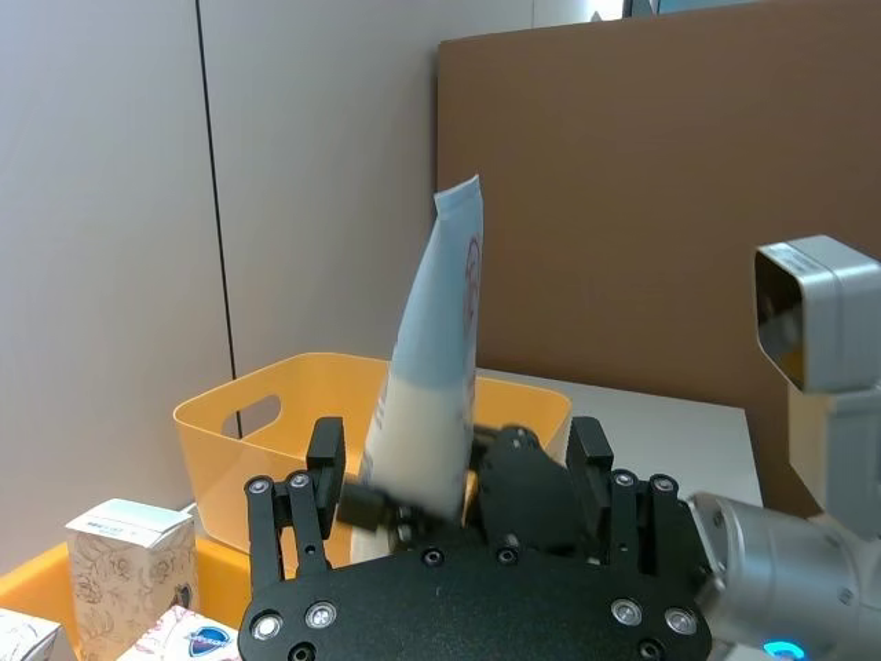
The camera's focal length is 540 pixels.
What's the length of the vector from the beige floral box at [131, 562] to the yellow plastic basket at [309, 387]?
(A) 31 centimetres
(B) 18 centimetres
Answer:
A
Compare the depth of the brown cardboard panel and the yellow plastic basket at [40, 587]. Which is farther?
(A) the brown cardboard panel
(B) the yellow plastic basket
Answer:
A
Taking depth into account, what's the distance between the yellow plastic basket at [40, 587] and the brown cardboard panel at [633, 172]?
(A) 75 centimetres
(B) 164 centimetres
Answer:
A
